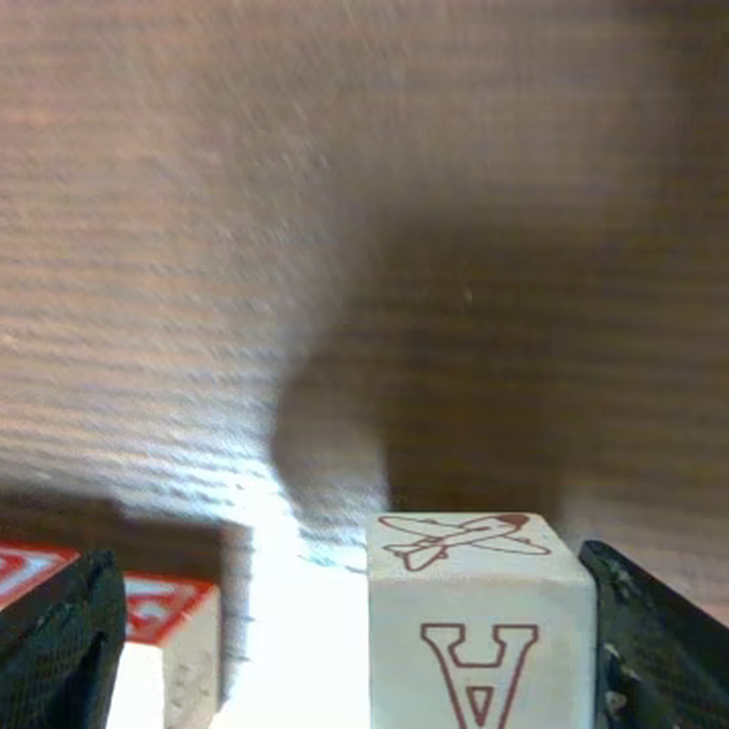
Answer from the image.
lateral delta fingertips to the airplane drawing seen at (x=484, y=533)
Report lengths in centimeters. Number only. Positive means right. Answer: 2.4
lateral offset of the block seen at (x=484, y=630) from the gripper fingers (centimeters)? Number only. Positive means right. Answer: 2.0
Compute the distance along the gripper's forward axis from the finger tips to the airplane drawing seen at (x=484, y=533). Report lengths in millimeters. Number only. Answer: 12
